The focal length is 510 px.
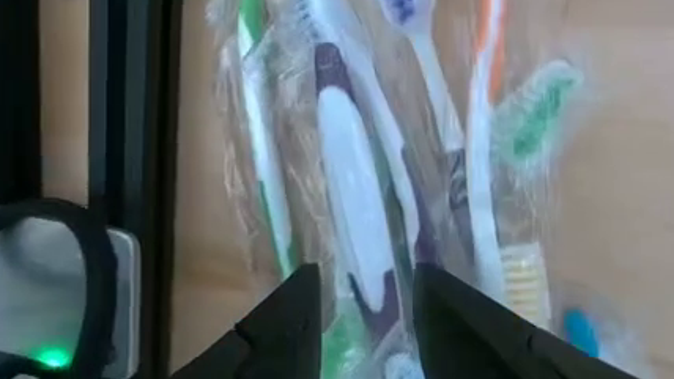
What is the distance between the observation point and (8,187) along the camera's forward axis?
167 millimetres

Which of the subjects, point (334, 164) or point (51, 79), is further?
point (51, 79)

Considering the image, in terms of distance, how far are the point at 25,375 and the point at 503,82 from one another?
16.1cm

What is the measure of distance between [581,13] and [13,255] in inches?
7.16

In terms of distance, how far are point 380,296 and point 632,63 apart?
9.1cm

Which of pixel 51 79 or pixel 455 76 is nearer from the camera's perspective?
pixel 455 76

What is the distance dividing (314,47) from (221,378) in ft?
0.35

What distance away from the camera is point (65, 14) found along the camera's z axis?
0.551 ft

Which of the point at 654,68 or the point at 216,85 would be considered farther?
the point at 216,85

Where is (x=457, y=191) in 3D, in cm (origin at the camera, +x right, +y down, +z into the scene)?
(3.3, 0.0, 14.3)

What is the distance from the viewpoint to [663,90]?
0.14m

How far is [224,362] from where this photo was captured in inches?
2.53

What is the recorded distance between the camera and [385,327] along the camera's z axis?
0.484 feet

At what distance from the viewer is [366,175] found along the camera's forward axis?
0.467 ft

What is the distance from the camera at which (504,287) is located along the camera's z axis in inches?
5.43

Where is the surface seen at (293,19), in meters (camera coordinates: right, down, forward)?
(-0.013, -0.050, 0.148)

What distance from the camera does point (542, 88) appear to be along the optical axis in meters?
0.14

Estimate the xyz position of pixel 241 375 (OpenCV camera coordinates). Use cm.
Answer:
(-1.2, 2.3, 6.1)

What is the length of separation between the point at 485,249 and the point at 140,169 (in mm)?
105

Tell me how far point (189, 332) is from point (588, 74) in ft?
0.51

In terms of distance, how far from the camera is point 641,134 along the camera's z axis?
139 millimetres
